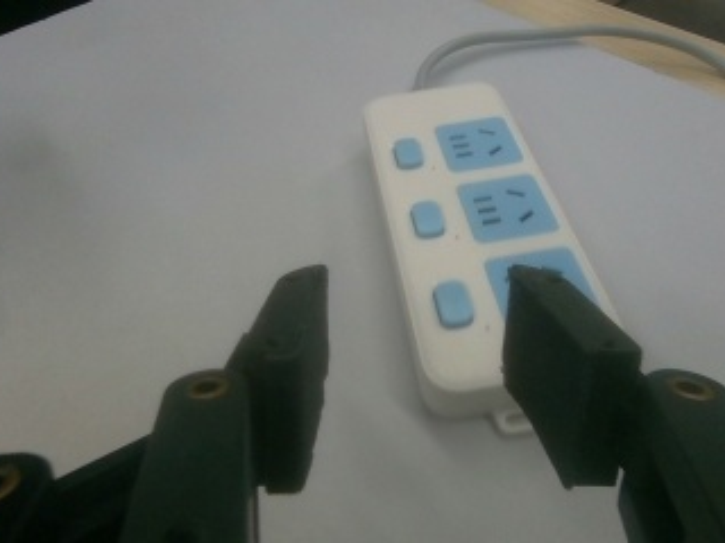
How far off is the spot at (284, 483) from whoever took this picture, in cm? Round it. Digits only.
=> 8
So how far away from us is the spot at (84, 333) in this picture, in cm? Round it. Digits only.
=> 22
What's the range from the camera to the spot at (143, 299), in cm? Round it. Digits only.
=> 23
How far from the camera would you say the spot at (395, 179) is, in cm? Round it. Digits only.
=> 22
